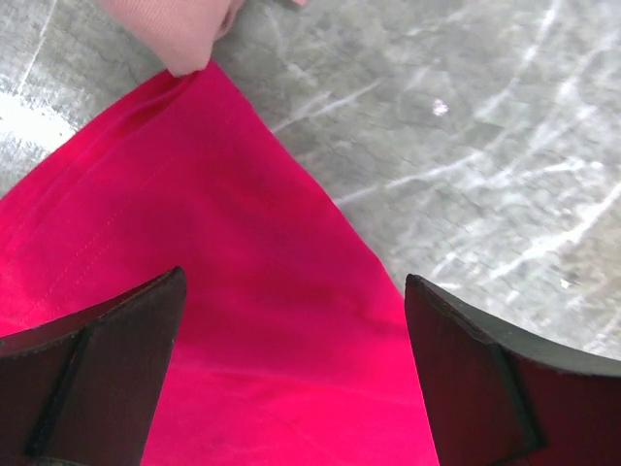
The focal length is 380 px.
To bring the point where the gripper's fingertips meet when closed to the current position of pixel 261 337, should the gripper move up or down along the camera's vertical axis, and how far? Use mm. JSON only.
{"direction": "down", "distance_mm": 36}

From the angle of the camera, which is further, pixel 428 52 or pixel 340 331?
pixel 340 331

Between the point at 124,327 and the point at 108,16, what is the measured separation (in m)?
0.099

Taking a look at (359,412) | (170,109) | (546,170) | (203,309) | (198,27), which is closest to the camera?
(198,27)

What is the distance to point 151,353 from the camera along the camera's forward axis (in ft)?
0.390

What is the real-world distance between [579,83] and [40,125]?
239 mm

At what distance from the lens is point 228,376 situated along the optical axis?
0.676ft

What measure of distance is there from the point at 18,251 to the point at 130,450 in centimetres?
9.0

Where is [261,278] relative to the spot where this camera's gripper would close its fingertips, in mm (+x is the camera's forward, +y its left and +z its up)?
(32, 17, -3)

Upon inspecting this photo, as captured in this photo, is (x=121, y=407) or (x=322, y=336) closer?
(x=121, y=407)

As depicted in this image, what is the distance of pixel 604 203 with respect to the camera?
237 mm

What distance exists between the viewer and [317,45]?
144mm

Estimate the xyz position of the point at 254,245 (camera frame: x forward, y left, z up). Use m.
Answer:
(0.172, 0.025, -0.004)

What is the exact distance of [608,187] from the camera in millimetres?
232

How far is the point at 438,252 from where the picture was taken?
21.3 cm

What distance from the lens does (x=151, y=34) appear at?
0.328 feet

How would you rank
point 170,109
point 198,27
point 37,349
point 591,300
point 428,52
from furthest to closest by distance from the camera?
point 591,300 > point 428,52 > point 170,109 > point 198,27 > point 37,349

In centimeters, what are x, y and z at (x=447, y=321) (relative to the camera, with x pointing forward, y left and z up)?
(10.2, -3.7, -2.3)

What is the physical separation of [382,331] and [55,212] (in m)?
0.171

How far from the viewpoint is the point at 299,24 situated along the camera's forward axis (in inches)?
5.47

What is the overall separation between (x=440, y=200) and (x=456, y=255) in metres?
0.041

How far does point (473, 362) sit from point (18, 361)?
0.091m

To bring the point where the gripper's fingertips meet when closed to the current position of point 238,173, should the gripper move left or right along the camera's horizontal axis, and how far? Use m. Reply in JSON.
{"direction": "left", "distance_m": 0.023}

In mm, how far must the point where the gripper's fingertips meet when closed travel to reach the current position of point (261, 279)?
37

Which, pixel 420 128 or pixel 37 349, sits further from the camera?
pixel 420 128

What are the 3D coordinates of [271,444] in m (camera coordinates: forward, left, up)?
(0.246, 0.025, -0.136)

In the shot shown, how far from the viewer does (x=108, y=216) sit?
0.147 metres
